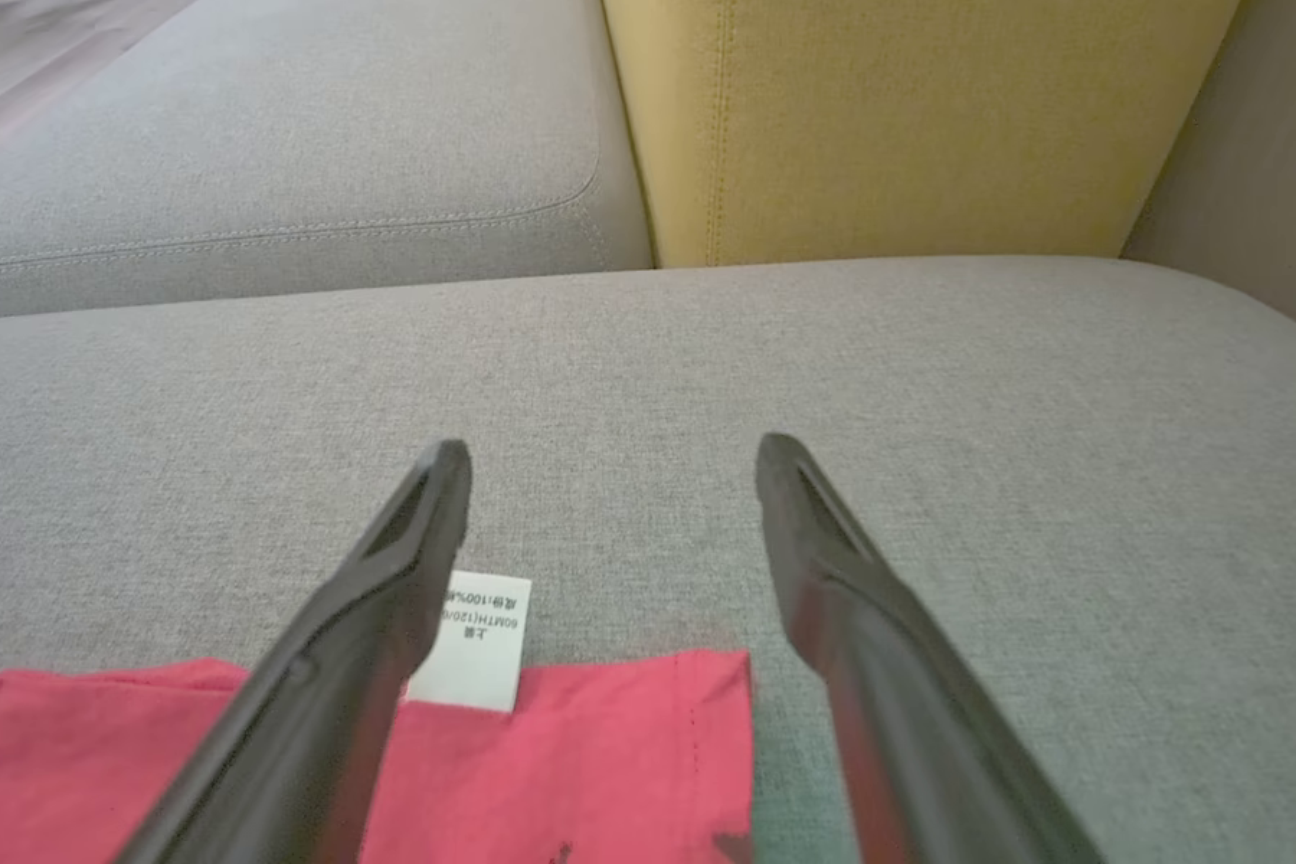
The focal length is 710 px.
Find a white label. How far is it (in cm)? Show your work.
Position in the image: (471, 640)
Edge pixels: (460, 705), (478, 572)
Size in the image = sqrt((478 - 460)^2 + (705 - 572)^2) = 134 px
Real size: about 3.1 cm
Distance = focal length * real size / size in the image = 710 * 3.1 / 134 = 16.4 cm
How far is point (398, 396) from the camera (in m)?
0.270
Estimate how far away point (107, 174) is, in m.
0.504
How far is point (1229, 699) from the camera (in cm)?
17.2
